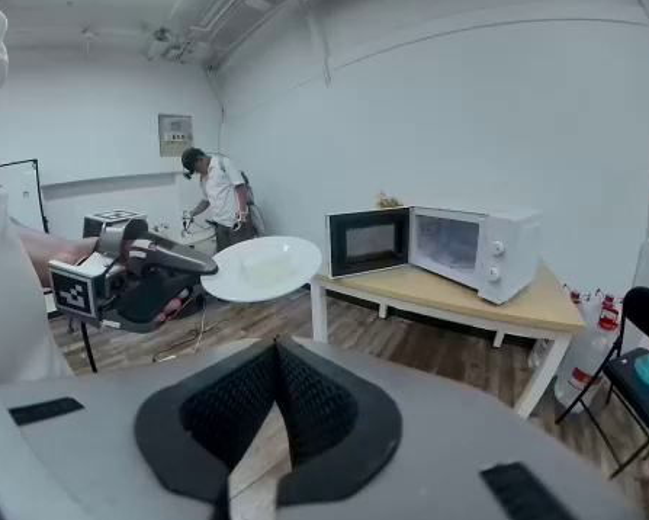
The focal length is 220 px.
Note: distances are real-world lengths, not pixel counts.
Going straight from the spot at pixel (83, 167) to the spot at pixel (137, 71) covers 1.40m.
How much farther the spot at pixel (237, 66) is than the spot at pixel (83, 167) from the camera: 0.68m.
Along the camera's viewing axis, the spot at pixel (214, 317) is 1.81m out.
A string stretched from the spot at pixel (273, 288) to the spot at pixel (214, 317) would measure 1.89m.
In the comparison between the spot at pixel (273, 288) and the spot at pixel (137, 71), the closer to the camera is the spot at pixel (273, 288).
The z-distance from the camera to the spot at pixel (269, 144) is 2.14m.
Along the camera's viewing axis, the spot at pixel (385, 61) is 1.26m out.
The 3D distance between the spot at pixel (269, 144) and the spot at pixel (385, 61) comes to 1.42m.
